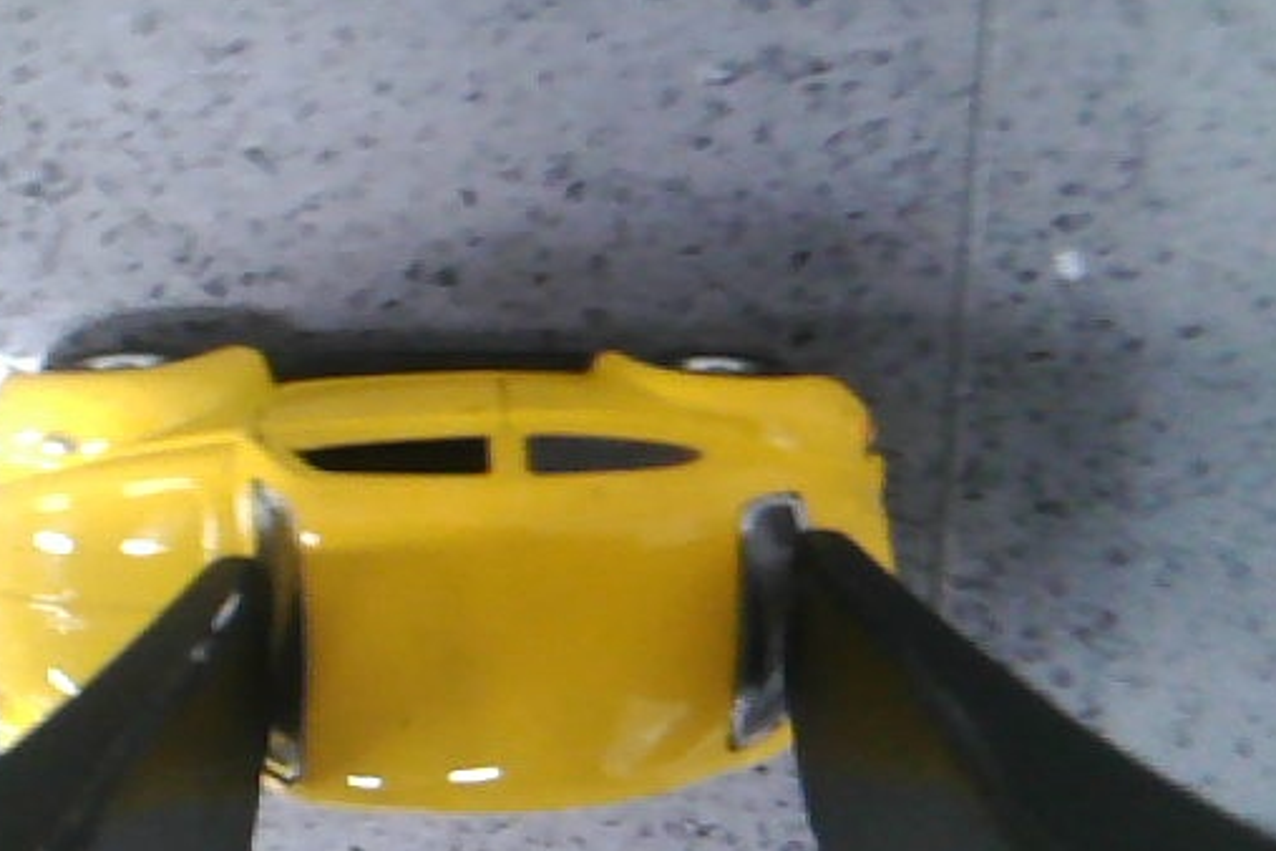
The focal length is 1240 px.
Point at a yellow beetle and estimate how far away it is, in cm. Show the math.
Position in the image: (529, 560)
Edge pixels: (427, 806), (432, 373)
Span in pixels = sqrt((432 - 427)^2 + (806 - 373)^2) = 433 px
Actual span ≈ 4.1 cm
Depth = focal length * actual span / span in pixels = 1240 * 4.1 / 433 = 11.7 cm
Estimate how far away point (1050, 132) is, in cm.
15.5
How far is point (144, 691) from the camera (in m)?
0.088
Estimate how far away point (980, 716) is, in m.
0.082
